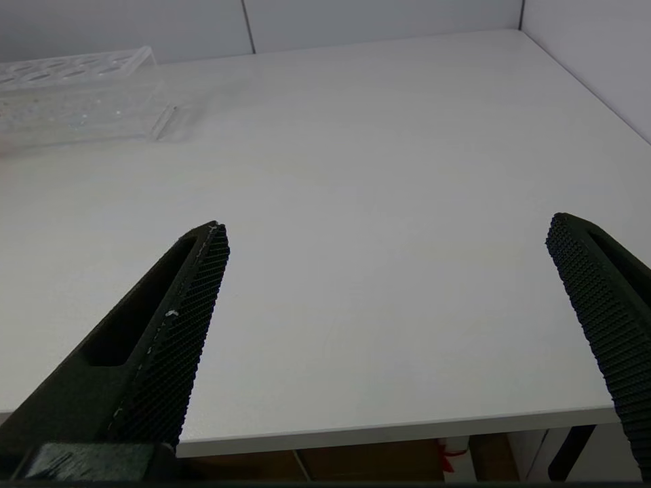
I need to know if the spot at (127,232) is closer than 20cm to the camera. (yes/no)
No
please estimate depth for the spot at (69,387)
Answer in centimeters.
7.4cm
what depth is the spot at (346,177) at
Answer in centimeters.
42.7cm
From the camera's point of view, is the spot at (548,150) more than 30cm away? (yes/no)
Yes
closer to camera: the spot at (116,63) or the spot at (293,197)?
The spot at (293,197)
What's the depth of the spot at (508,104) in this frame? Answer in centimeters.
50.6cm
